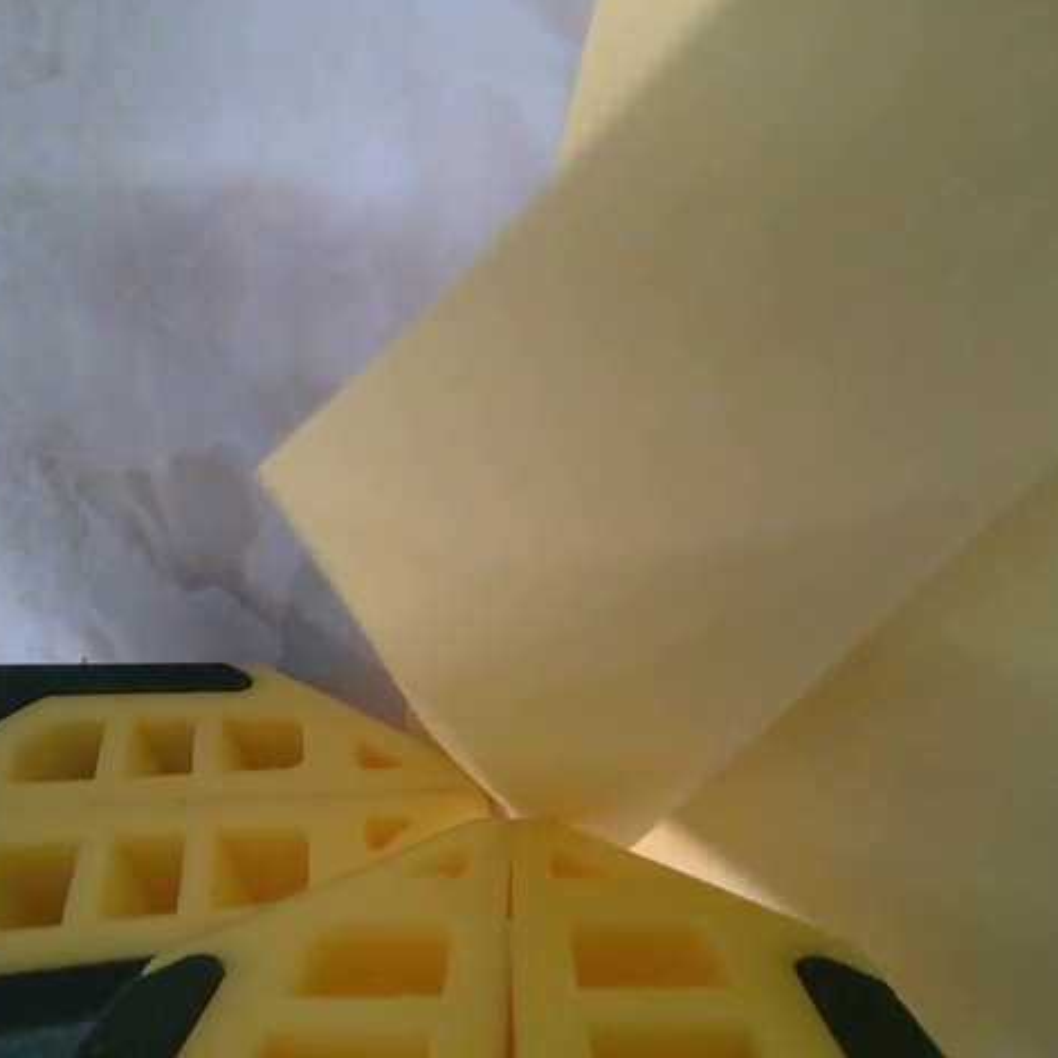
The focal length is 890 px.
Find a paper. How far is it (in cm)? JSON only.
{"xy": [901, 225], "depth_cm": 6.6}
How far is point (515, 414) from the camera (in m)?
0.087
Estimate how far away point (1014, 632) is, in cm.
7.2
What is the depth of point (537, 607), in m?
0.091
